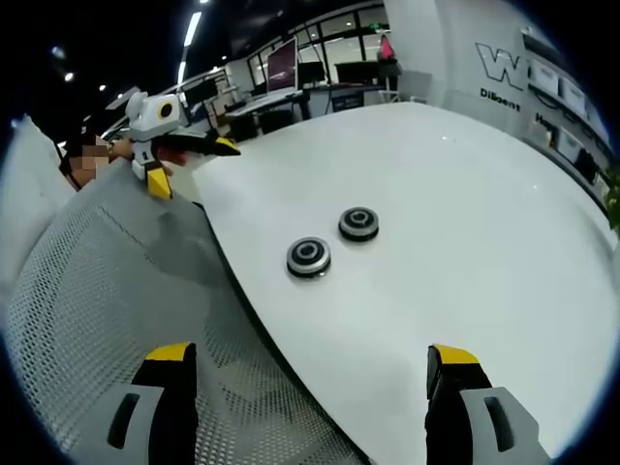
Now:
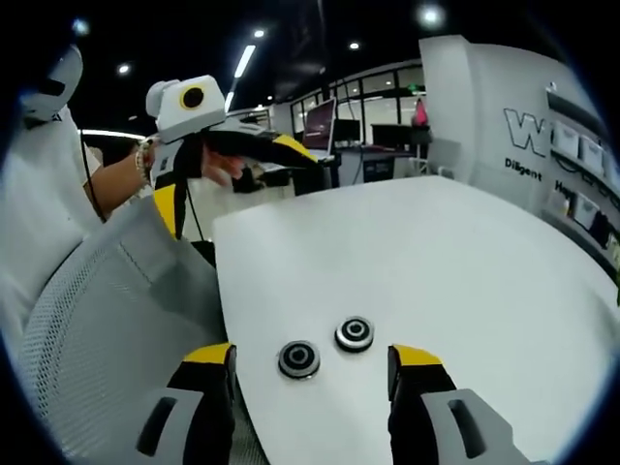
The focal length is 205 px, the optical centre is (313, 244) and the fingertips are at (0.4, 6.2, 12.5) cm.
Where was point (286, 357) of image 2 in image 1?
[294, 256]
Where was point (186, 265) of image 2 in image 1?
[174, 210]
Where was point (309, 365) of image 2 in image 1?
[320, 259]
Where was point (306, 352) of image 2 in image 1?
[315, 246]
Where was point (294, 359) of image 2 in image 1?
[304, 255]
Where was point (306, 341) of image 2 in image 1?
[313, 237]
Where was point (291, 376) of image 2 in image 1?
[302, 275]
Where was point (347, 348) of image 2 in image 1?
[353, 237]
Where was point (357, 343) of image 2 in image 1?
[363, 230]
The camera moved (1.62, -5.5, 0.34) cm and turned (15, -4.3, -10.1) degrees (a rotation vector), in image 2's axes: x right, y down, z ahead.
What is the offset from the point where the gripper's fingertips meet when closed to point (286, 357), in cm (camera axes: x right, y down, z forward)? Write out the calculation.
Same point in image 1: (294, 256)
Lens distortion: too large to triangulate
Estimated depth ≈ 18.3 cm
Right of the camera ≈ -2.7 cm
Down from the camera ≈ 11.4 cm
Offset = (right, down, depth) - fingertips = (-2.7, 11.4, 18.3) - (0.4, 6.2, 12.5) = (-3.1, 5.2, 5.8) cm
Between the fingers? no
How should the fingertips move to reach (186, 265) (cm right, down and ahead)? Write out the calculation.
Same point in image 1: (174, 210)
Lens distortion: too large to triangulate
Estimated depth ≈ 28.9 cm
Right of the camera ≈ -20.7 cm
Down from the camera ≈ 3.4 cm
Offset = (right, down, depth) - fingertips = (-20.7, 3.4, 28.9) - (0.4, 6.2, 12.5) = (-21.1, -2.8, 16.4) cm
Between the fingers? no
